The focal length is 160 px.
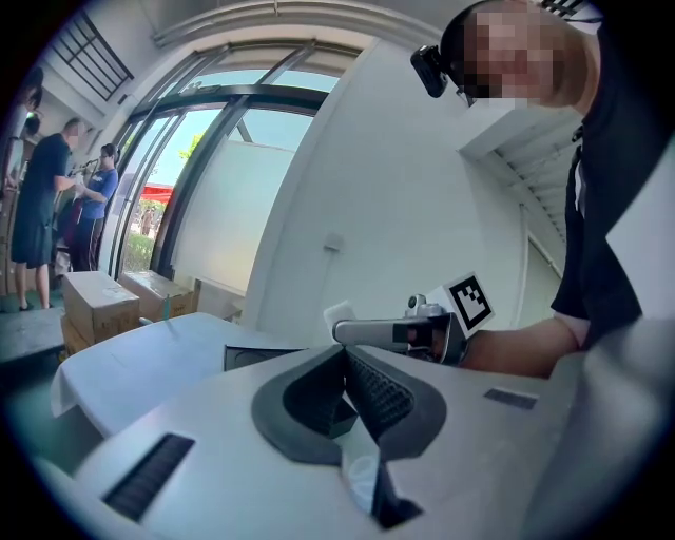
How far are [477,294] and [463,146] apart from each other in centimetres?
156.1

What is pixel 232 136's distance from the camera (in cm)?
117.3

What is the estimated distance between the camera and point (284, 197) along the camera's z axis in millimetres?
801

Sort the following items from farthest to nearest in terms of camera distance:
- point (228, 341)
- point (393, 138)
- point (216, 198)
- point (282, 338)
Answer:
point (216, 198) → point (393, 138) → point (282, 338) → point (228, 341)

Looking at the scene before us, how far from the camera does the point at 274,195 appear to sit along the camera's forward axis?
1113 mm

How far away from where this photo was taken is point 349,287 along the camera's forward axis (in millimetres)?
849

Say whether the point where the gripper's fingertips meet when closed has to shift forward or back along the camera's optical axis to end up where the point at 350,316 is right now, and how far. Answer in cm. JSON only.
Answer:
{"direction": "forward", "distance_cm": 6.9}

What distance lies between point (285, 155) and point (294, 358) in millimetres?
1498

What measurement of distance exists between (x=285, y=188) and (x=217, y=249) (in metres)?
0.76

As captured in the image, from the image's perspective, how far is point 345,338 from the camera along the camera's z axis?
0.16 meters

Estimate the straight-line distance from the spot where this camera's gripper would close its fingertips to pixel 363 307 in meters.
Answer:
0.77

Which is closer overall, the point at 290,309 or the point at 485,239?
the point at 290,309

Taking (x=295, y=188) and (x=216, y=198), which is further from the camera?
(x=216, y=198)

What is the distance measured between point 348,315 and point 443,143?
1562 mm

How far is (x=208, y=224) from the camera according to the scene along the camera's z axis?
1.05 metres

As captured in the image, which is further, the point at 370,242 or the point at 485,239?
the point at 485,239

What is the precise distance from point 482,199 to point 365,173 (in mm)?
1026

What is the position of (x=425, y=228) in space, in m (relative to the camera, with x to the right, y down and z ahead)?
(0.537, -0.251, 0.910)

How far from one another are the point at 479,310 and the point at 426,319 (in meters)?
0.07

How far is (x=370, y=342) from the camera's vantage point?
0.15 meters

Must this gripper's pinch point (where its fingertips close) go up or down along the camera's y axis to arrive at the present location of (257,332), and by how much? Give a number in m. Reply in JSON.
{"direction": "down", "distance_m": 0.229}

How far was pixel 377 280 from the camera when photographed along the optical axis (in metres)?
0.87

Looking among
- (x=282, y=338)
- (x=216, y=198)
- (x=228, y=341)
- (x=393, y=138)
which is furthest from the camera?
(x=216, y=198)

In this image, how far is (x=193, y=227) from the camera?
40.62 inches

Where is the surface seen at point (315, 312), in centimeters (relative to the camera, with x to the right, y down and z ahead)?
(-12.5, 23.6, 82.4)

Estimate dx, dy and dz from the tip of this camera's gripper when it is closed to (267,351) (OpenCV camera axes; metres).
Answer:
(-0.205, 0.176, 0.276)

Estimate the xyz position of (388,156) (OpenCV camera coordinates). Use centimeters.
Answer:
(32.2, -73.3, 89.4)
